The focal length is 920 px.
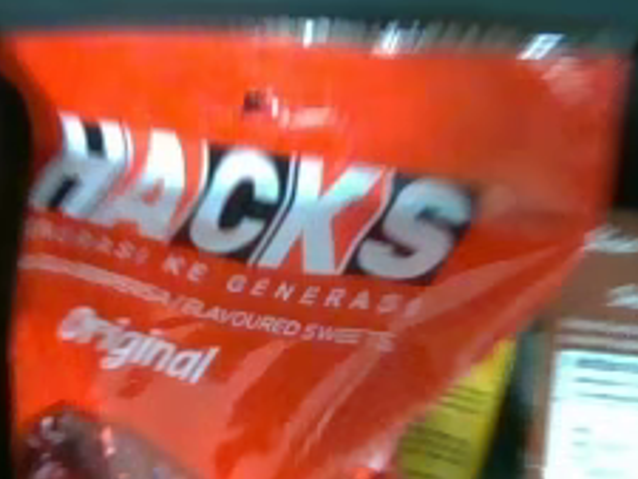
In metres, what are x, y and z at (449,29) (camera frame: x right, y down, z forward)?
(0.020, -0.033, 0.145)

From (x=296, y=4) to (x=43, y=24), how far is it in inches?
1.93

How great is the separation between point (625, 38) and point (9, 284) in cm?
12.7

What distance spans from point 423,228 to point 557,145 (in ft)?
0.077

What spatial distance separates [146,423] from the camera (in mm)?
149

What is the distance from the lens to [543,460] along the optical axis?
186 millimetres

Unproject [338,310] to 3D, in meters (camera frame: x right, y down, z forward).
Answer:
(0.003, 0.011, 0.146)

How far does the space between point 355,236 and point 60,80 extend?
67 mm

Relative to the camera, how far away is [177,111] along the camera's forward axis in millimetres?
164

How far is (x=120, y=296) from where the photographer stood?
0.159 meters

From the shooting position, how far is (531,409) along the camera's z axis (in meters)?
0.191

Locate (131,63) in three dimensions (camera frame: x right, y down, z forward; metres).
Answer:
(-0.034, -0.032, 0.166)

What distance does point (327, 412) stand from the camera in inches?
5.58

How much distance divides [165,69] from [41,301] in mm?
47

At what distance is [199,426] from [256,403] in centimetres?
1.0

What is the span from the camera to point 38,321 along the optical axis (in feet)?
0.536

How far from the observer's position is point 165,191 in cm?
16.5

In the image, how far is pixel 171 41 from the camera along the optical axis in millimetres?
161
